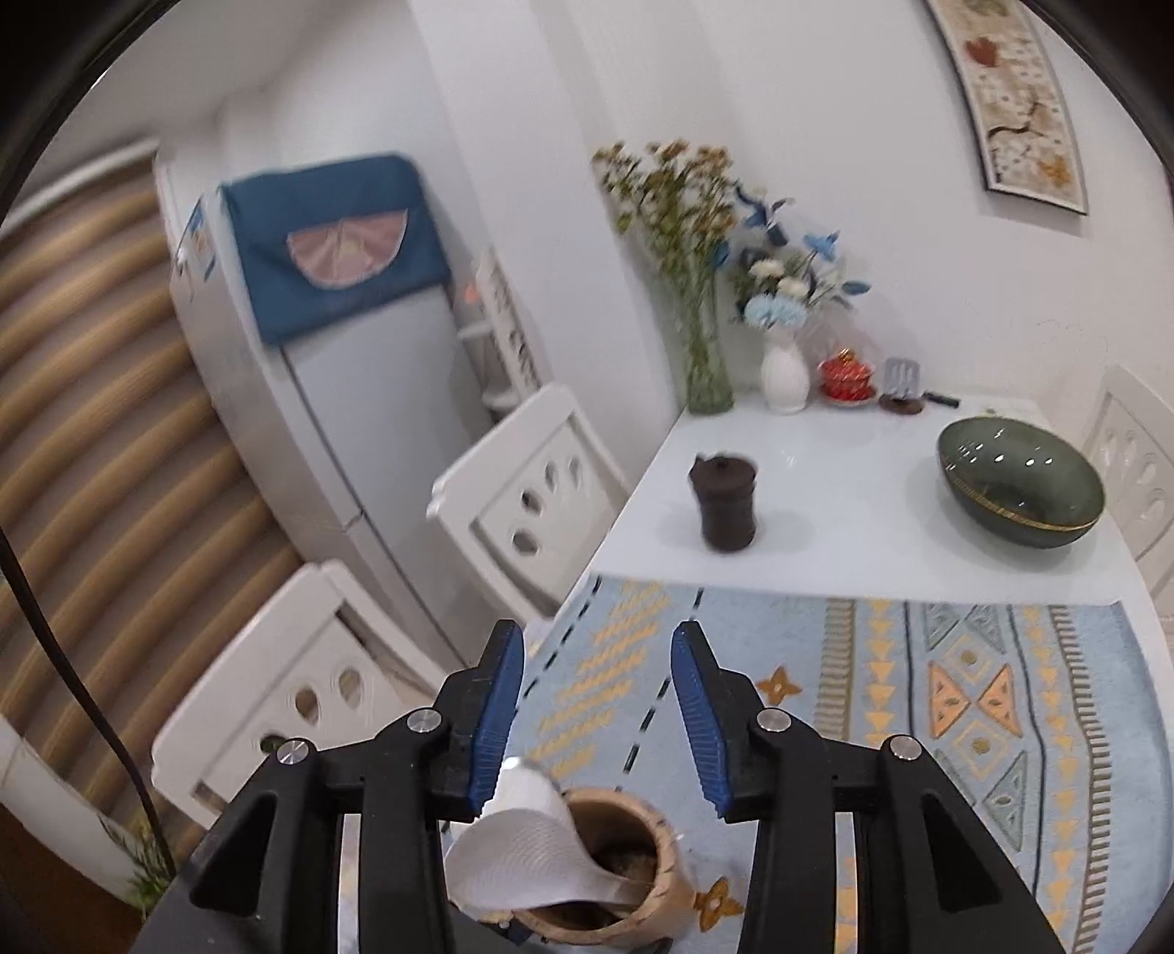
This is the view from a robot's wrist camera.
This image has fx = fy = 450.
Input: Sanity check: how long is the dark lidded jar at (x=723, y=503) really?
(1) 8.1 cm (2) 11.9 cm (3) 17.6 cm
Output: (2) 11.9 cm
Input: Which one is more distant from the lens: the dark lidded jar at (x=723, y=503) or the paddle at (x=513, y=859)?
(1) the dark lidded jar (2) the paddle
Output: (1) the dark lidded jar
